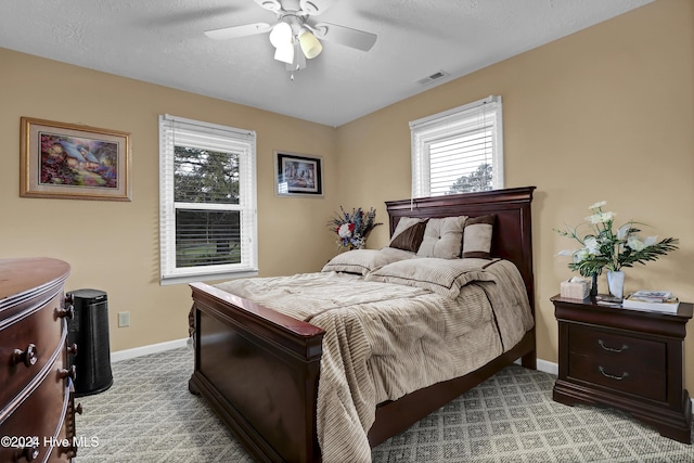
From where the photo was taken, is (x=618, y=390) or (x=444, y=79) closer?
(x=618, y=390)

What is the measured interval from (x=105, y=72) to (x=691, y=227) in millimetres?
4560

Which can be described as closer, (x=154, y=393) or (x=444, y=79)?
(x=154, y=393)

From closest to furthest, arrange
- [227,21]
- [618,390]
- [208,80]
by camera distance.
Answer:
[618,390] < [227,21] < [208,80]

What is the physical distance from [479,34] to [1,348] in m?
3.09

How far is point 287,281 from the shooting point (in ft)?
8.88

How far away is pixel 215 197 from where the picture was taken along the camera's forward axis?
12.5 feet

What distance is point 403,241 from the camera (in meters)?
3.43

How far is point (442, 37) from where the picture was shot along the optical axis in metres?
2.67

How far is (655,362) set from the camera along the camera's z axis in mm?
1955

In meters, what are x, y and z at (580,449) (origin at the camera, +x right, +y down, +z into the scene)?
(1.20, 1.12, 1.81)

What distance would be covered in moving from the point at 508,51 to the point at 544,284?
192cm

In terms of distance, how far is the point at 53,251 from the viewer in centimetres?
287

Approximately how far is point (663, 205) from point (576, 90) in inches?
39.7

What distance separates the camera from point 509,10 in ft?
7.74

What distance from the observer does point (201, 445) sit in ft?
6.24

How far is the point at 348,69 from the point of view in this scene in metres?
3.19

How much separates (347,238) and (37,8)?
10.6 ft

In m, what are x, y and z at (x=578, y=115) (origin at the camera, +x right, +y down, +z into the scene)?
(1.72, -0.86, 2.62)

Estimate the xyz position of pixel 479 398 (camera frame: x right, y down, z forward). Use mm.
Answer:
(884, 1112, 2350)

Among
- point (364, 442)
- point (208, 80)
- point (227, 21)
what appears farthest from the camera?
point (208, 80)

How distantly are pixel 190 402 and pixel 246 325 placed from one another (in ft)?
3.57

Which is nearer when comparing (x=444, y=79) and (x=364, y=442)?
(x=364, y=442)
